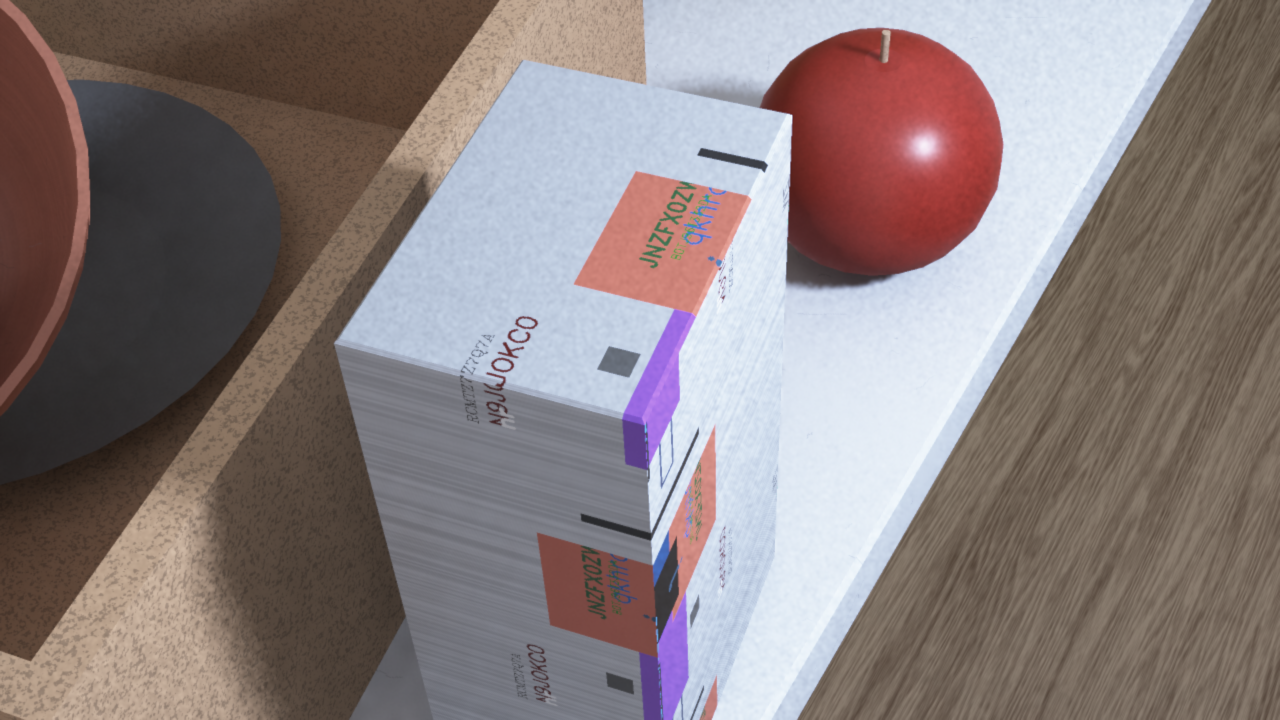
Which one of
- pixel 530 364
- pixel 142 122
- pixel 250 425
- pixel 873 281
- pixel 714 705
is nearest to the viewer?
pixel 530 364

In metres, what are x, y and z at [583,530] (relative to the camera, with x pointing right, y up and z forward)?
(-0.011, -0.033, 0.315)

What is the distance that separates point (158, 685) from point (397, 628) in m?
0.121

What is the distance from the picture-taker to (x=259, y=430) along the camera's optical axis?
0.342 metres

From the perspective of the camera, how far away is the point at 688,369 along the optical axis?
0.999 feet

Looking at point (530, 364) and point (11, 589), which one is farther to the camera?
point (11, 589)

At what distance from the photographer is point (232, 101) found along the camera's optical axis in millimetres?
596

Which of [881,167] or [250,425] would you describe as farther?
[881,167]

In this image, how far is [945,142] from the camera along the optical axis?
478 mm

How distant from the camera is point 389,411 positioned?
1.015 feet

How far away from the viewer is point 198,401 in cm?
49.9

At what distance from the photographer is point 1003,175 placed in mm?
557

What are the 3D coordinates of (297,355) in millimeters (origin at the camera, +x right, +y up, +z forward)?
(-74, 1, 351)

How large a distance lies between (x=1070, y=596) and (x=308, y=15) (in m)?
1.173

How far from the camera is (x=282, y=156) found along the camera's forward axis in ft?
1.883

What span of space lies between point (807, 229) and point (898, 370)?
0.052m

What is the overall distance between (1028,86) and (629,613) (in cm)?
33.0
